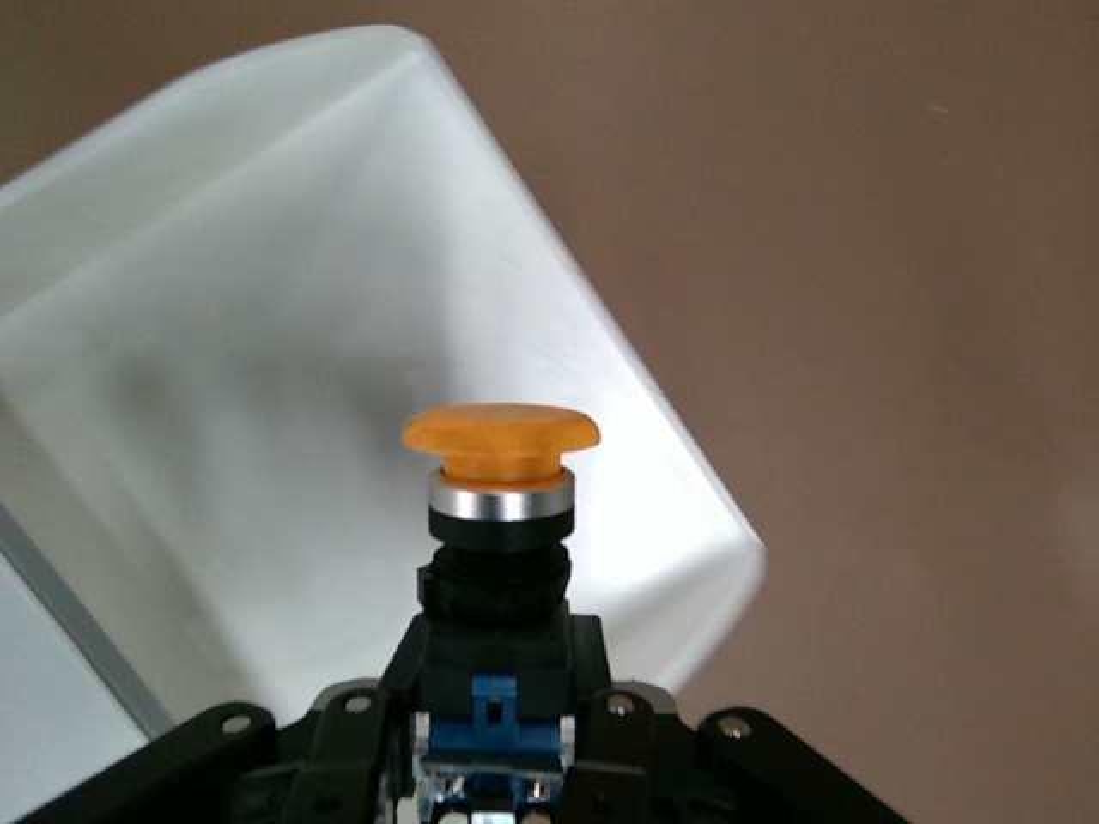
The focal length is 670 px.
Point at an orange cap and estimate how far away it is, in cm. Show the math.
Position in the image: (512, 445)
Endpoints: (406, 444), (595, 444)
Apparent size = 595 − 406 = 189 px
Actual size ≈ 4.1 cm
Distance = focal length × actual size ÷ apparent size = 670 × 4.1 ÷ 189 = 14.5 cm
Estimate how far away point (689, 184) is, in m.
0.40
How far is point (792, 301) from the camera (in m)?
0.41
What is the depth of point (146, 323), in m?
0.27
